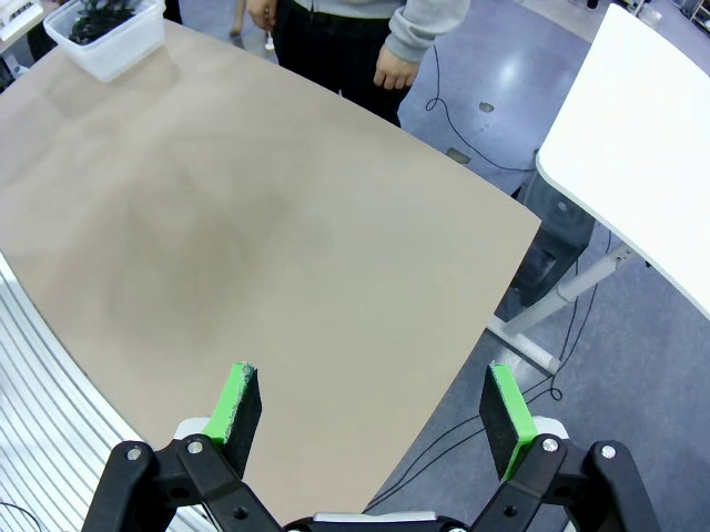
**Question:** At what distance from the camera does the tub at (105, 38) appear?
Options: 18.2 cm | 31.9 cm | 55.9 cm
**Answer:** 55.9 cm

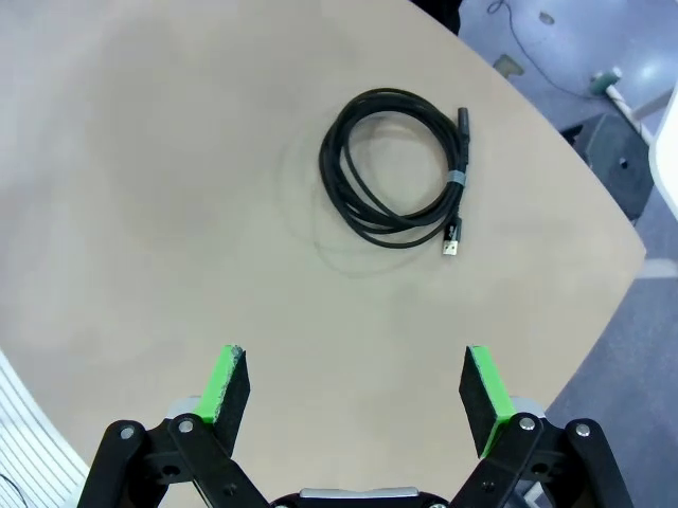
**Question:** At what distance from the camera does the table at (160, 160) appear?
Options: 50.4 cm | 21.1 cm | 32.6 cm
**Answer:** 32.6 cm

